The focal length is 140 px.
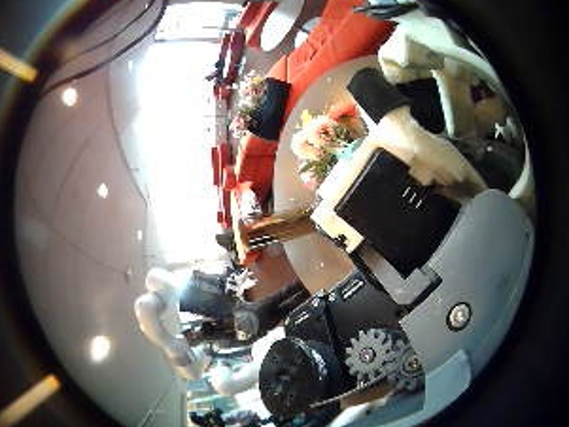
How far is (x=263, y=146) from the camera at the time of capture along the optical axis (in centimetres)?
147.8

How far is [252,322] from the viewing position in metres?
1.18

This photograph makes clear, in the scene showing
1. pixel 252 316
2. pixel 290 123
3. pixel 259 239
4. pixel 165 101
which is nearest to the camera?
pixel 259 239

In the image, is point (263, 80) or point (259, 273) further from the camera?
point (259, 273)

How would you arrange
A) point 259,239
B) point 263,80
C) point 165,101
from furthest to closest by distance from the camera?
point 165,101, point 263,80, point 259,239

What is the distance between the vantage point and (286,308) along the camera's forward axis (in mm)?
1381

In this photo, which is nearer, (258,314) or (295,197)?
(295,197)

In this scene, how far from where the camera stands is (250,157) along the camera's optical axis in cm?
158.8

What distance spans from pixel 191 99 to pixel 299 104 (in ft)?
18.40

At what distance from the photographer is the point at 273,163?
182.1 centimetres

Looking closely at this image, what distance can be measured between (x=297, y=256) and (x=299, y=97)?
2.731ft

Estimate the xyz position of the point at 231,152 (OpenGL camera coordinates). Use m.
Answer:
(-1.647, 1.942, -4.079)

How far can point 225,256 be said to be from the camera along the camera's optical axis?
16.387 ft

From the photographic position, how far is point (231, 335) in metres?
0.29

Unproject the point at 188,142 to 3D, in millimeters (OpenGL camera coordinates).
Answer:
(-3096, 2311, -3696)

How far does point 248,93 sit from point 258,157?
2.862 ft

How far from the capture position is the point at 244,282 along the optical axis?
0.36 metres

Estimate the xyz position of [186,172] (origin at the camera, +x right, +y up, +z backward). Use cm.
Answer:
(-313.5, 130.4, -384.5)

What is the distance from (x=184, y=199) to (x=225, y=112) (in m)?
3.39

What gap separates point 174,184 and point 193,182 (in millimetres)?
623

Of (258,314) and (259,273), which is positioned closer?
(258,314)

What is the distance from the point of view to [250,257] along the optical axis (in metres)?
3.08

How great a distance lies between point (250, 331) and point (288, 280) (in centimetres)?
115.3
